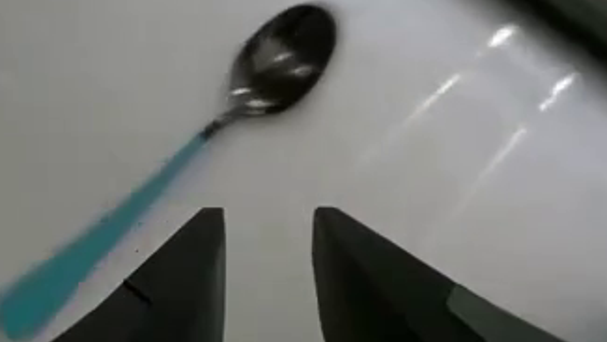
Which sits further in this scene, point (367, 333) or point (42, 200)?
point (42, 200)

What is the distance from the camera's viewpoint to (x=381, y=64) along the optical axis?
27.6cm

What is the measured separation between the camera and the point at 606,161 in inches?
10.83

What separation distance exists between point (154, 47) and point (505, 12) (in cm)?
16.8

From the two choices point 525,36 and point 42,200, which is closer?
point 42,200

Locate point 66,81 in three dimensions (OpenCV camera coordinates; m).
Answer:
(-0.099, -0.037, 0.243)

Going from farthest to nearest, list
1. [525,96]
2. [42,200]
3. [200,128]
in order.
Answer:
1. [525,96]
2. [200,128]
3. [42,200]

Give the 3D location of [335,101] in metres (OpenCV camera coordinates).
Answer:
(0.013, -0.030, 0.263)

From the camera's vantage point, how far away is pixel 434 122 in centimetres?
26.8

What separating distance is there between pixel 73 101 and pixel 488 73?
0.183 meters

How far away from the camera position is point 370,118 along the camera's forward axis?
263 millimetres

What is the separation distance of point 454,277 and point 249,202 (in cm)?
8.2

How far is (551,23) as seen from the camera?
0.982ft

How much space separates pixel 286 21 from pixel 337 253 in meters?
0.182

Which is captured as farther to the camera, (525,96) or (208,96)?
(525,96)

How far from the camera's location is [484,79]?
0.282m

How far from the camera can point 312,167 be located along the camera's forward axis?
0.248 m

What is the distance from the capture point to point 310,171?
0.811 feet

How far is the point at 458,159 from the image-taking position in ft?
0.860

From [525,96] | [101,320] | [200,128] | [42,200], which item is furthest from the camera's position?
[525,96]

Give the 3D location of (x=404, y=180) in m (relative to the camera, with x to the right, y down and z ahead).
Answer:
(0.040, 0.003, 0.253)

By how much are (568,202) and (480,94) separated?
5.7 cm

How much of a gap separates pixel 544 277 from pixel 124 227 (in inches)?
6.34
